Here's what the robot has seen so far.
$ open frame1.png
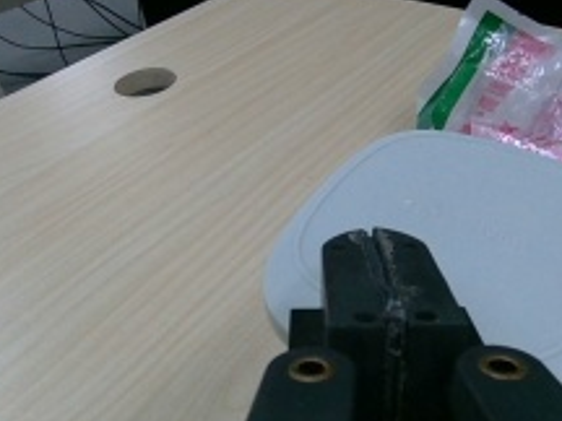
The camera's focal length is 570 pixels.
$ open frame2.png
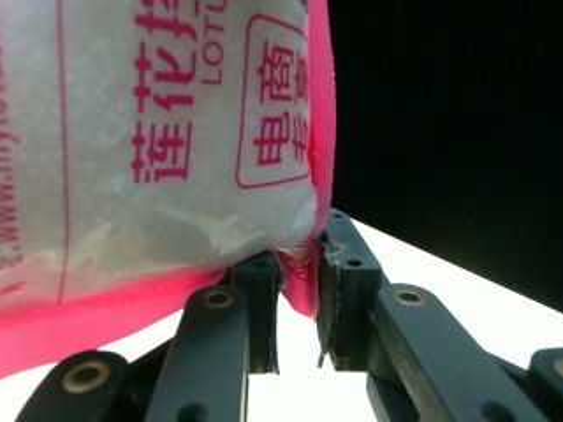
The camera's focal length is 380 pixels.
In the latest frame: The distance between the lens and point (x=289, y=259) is 3.5 inches.
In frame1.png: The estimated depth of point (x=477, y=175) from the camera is 6.3 inches.
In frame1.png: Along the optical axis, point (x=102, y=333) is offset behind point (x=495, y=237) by 5.0 inches.
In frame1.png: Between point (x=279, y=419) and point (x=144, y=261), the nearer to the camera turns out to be point (x=279, y=419).
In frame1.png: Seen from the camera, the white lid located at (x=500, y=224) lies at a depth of 5.5 inches.
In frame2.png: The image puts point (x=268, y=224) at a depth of 3.2 inches.
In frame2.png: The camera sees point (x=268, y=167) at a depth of 3.0 inches.
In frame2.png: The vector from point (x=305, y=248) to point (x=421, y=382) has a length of 1.6 inches.
